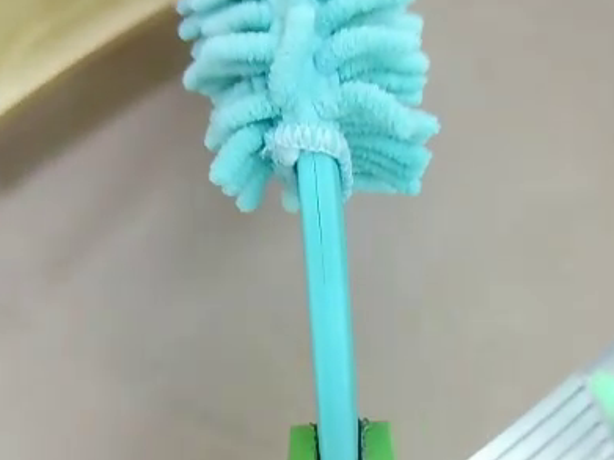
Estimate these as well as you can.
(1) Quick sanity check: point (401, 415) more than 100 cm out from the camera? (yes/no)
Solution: no
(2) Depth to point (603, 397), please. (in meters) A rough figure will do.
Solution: approximately 0.65 m
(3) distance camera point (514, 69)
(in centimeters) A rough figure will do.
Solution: approximately 50 cm
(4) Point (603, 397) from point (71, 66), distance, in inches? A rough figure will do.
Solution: approximately 28 in
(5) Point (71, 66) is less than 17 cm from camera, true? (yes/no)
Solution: no
